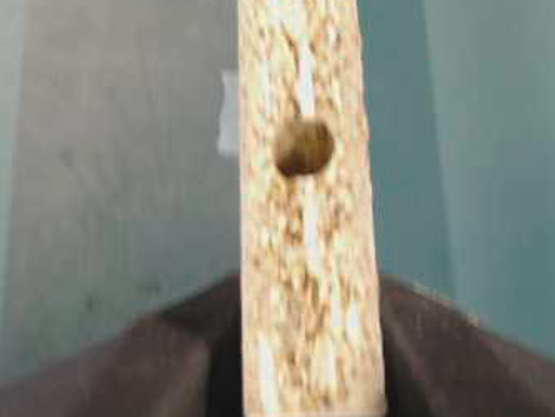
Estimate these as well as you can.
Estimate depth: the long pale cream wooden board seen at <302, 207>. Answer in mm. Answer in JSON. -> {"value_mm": 129}
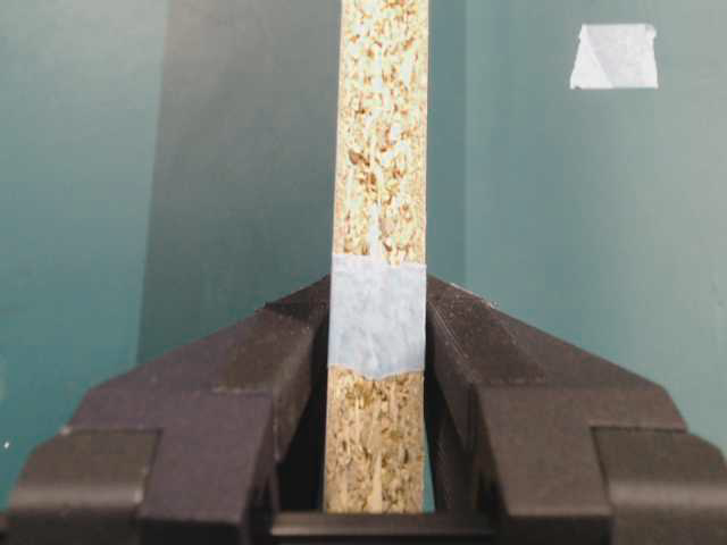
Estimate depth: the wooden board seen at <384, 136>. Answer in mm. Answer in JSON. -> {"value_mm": 124}
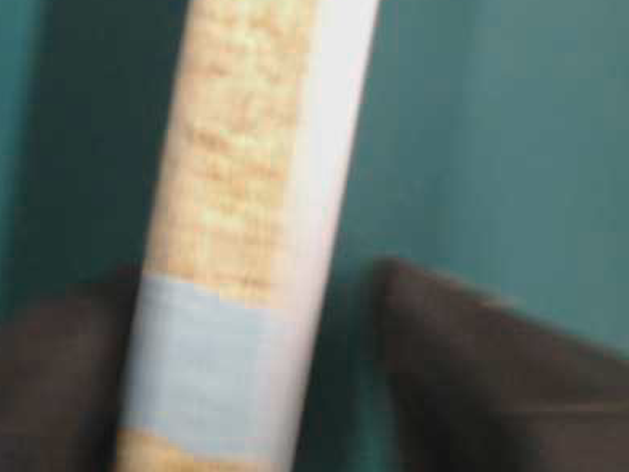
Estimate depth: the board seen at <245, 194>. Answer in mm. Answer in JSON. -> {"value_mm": 132}
